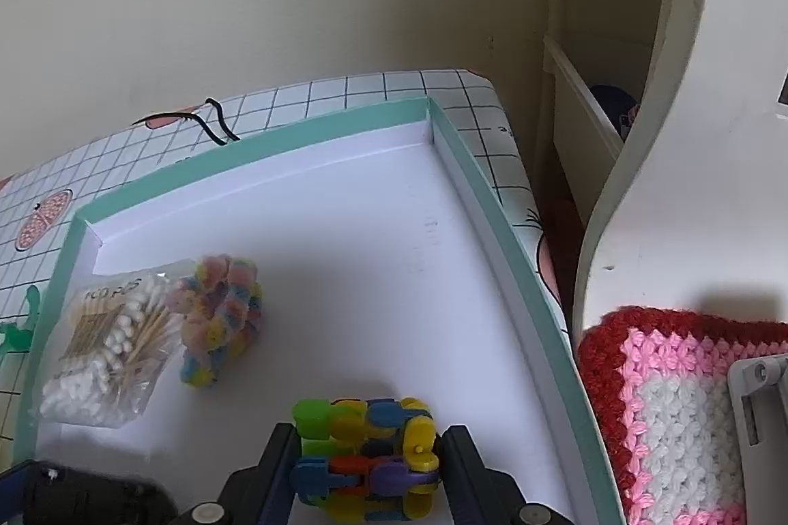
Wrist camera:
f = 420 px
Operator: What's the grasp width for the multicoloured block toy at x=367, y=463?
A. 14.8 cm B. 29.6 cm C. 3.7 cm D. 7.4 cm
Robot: C
